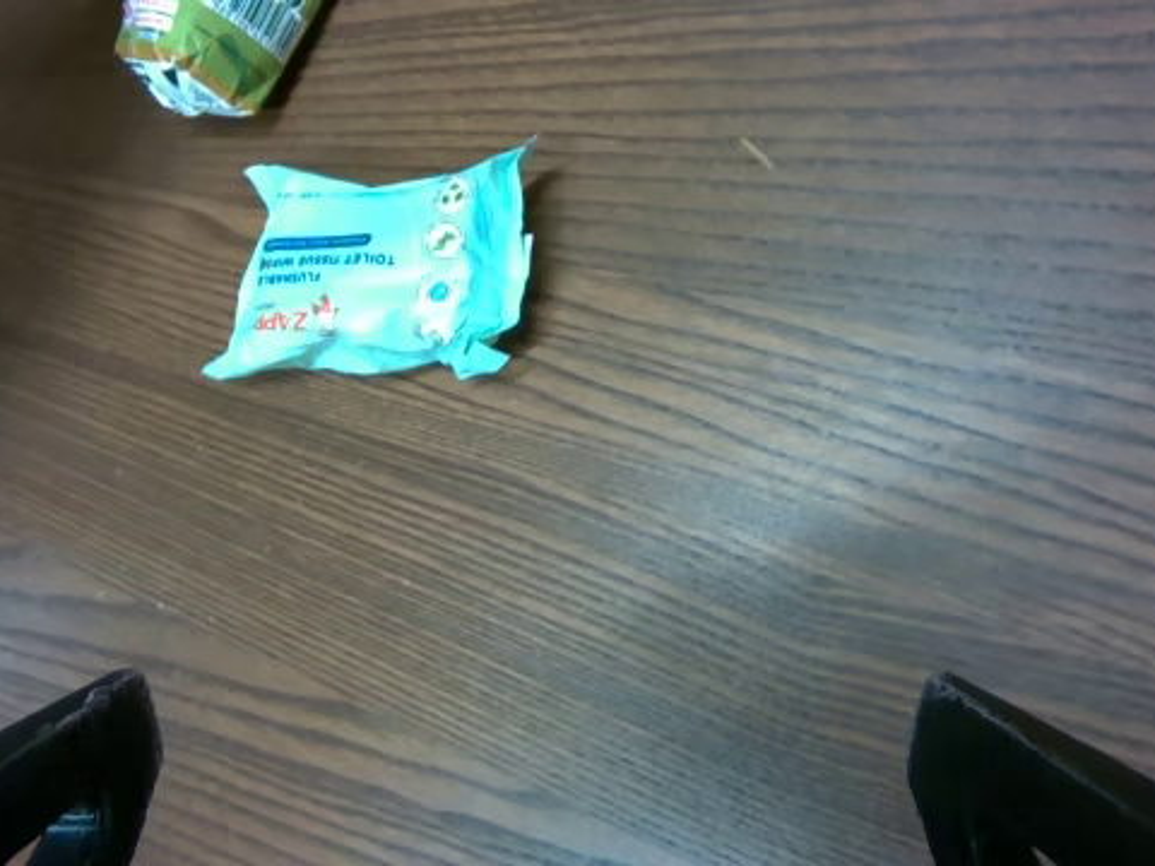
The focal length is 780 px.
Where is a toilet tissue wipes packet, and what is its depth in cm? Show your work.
Location: (388, 268)
Edge pixels: (366, 188), (368, 373)
Apparent span = sqrt((368 - 366)^2 + (373 - 188)^2) = 185 px
Real span ≈ 6.3 cm
Depth = focal length * real span / apparent span = 780 * 6.3 / 185 = 26.6 cm
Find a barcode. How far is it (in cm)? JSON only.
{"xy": [277, 37], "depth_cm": 29.5}
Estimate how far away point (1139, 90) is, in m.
0.21
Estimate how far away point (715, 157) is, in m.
0.25
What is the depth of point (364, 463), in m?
0.28
